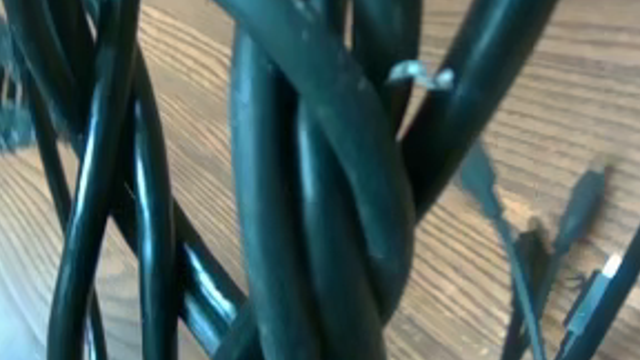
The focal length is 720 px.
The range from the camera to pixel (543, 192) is 33.1 cm.
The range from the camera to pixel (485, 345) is 31.1 cm.
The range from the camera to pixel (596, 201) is 31.6 cm.
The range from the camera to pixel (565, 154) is 33.4 cm.
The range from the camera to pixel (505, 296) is 31.7 cm.
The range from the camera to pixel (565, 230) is 31.6 cm.
